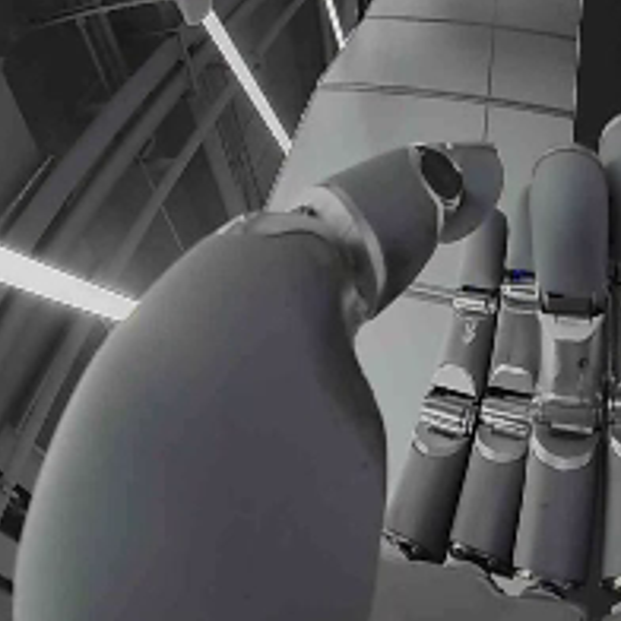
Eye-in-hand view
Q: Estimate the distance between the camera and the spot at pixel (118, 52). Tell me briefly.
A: It's roughly 2.28m from the lens.
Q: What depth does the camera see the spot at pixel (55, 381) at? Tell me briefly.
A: It's roughly 2.01m from the lens.
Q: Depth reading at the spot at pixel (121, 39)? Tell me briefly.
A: Maybe 2.33m.
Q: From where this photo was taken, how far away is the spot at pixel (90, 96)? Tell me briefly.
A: 2.41m from the camera.
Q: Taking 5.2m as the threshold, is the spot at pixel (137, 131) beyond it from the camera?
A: no
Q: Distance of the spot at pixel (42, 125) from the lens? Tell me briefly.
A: It's 2.15m away.
